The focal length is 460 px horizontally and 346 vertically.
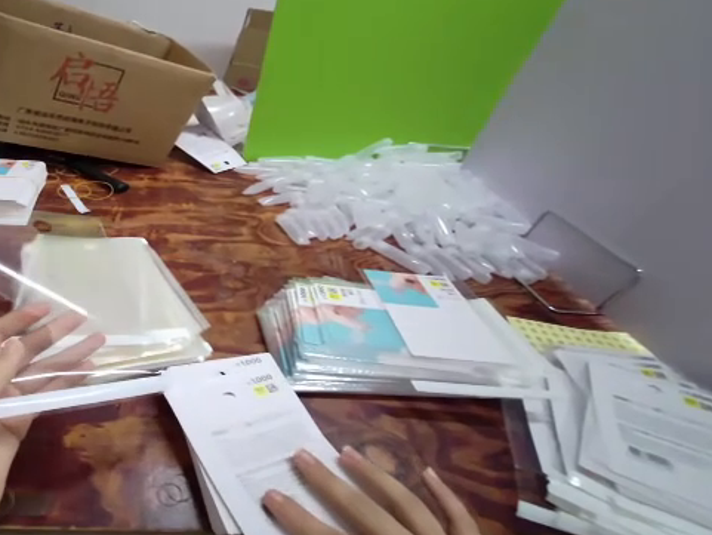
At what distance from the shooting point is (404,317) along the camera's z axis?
0.47 metres

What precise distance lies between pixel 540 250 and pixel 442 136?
0.28 metres

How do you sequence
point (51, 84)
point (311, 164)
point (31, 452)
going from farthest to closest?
point (311, 164), point (51, 84), point (31, 452)

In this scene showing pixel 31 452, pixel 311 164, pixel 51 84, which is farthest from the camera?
pixel 311 164

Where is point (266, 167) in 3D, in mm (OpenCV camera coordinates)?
(-133, -212, 748)

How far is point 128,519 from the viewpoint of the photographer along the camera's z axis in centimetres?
26.1

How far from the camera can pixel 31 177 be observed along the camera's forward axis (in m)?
0.49

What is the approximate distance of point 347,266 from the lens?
58.7 cm

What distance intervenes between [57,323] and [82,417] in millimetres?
122

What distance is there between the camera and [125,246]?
0.42 m

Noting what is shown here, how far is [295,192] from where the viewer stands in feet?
2.30

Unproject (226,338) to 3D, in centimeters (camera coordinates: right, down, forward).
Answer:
(-11.0, 8.6, 41.6)

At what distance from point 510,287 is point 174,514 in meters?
0.48

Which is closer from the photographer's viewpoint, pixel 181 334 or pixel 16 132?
pixel 181 334

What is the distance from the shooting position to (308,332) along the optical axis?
409mm

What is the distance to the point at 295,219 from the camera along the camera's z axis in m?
0.64

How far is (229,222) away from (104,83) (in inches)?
11.38

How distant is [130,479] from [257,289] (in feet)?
0.87

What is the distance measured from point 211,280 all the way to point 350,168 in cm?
38.4

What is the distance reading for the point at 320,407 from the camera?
0.39 m

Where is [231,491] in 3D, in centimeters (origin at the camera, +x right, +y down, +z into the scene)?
(-7.0, 17.3, 27.7)
